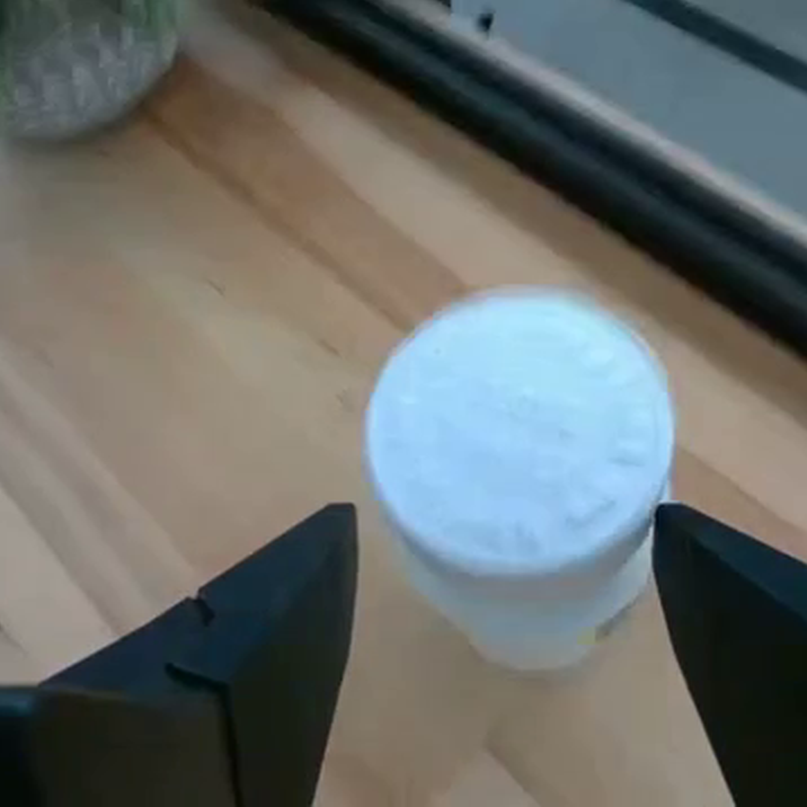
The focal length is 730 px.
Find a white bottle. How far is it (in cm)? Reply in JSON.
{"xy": [519, 415], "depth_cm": 10.3}
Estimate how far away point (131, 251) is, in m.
0.246
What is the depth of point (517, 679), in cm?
17.8
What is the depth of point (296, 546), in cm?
8.8
